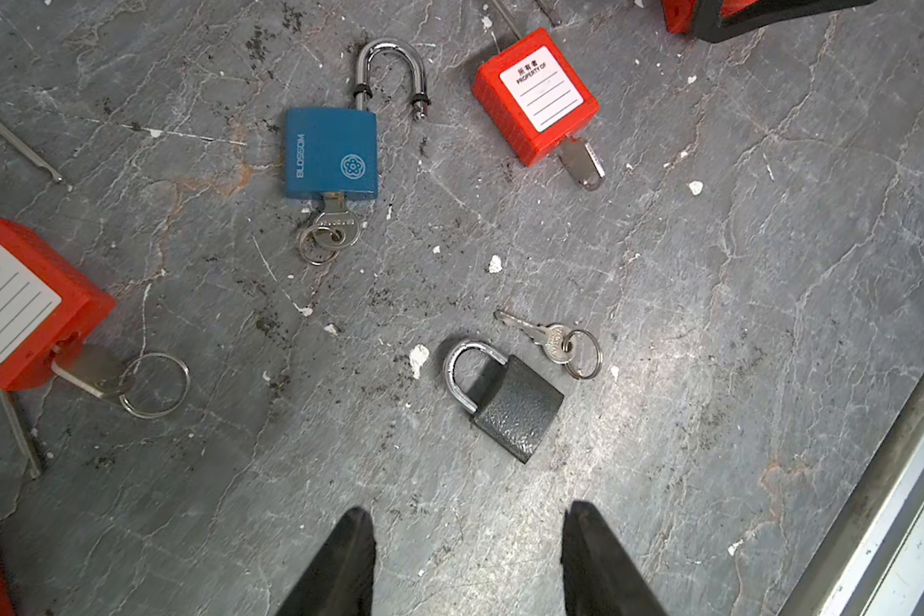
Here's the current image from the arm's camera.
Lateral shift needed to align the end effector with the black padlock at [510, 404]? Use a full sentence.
Lining my fingers up with the black padlock at [510, 404] takes a sideways move of 1.9 centimeters to the right.
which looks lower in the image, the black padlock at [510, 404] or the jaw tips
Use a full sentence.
In the image, the jaw tips appear lower than the black padlock at [510, 404].
